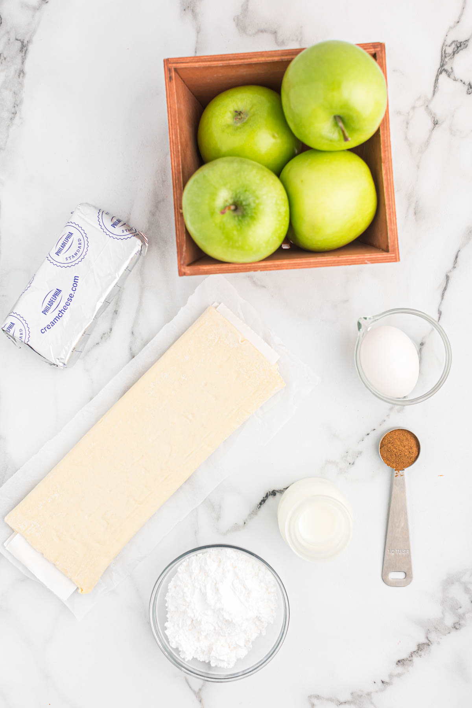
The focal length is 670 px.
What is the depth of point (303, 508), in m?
0.51
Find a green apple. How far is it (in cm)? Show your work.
Location: (334, 95)
Opposite edges: (332, 41), (335, 148)
Apparent size = sqrt((335 - 332)^2 + (148 - 41)^2) = 107 px
True size: about 6.7 cm
Depth = focal length * true size / apparent size = 670 * 6.7 / 107 = 42.0 cm
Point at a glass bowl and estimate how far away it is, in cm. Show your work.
Location: (204, 668)
Opposite edges: (149, 605), (279, 647)
Apparent size = sqrt((279 - 149)^2 + (647 - 605)^2) = 137 px
True size: about 10.8 cm
Depth = focal length * true size / apparent size = 670 * 10.8 / 137 = 52.8 cm
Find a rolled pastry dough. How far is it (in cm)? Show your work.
Location: (145, 447)
Opposite edges: (43, 554), (247, 341)
Apparent size = sqrt((247 - 43)^2 + (554 - 341)^2) = 295 px
True size: about 23.3 cm
Depth = focal length * true size / apparent size = 670 * 23.3 / 295 = 52.9 cm
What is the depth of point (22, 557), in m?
0.53
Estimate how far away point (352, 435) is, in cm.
54.8
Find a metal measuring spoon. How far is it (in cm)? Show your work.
Location: (398, 528)
Opposite edges: (397, 586), (398, 428)
Apparent size = sqrt((398 - 397)^2 + (586 - 428)^2) = 158 px
True size: about 12.9 cm
Depth = focal length * true size / apparent size = 670 * 12.9 / 158 = 54.7 cm
